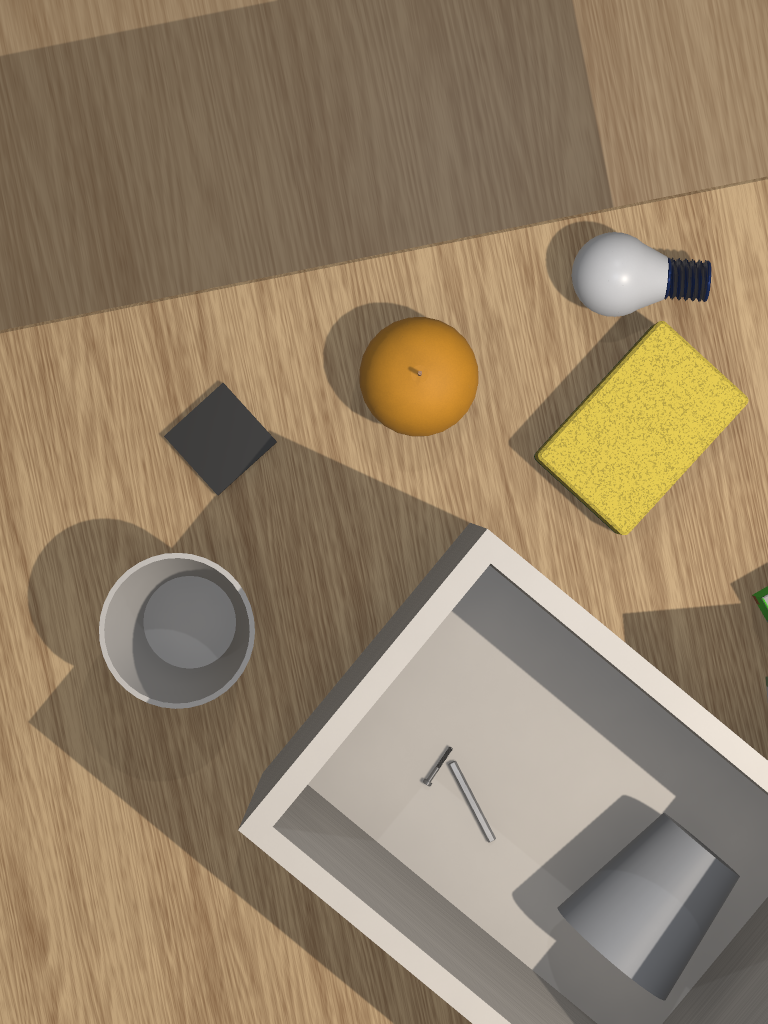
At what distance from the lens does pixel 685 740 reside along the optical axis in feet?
4.26

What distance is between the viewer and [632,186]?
2192mm

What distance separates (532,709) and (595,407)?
190 millimetres

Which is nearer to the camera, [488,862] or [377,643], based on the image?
[377,643]

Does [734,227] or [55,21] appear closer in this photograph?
[734,227]

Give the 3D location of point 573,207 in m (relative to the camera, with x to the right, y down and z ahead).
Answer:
(0.196, -0.315, 2.192)

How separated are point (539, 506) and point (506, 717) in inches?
5.16

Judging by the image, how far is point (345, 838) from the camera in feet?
4.01

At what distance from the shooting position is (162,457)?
4.266ft

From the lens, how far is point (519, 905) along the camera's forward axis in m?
1.30

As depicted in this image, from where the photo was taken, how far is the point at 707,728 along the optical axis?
42.59 inches

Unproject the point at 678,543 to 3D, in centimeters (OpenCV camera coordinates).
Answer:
(18.1, 1.9, 130.1)

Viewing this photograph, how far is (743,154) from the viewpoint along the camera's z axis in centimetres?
219.2

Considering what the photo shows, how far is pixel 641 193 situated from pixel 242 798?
3.554ft

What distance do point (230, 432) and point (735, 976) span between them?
0.44m

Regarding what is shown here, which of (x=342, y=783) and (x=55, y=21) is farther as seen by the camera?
(x=55, y=21)

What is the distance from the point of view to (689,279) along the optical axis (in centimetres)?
126.4

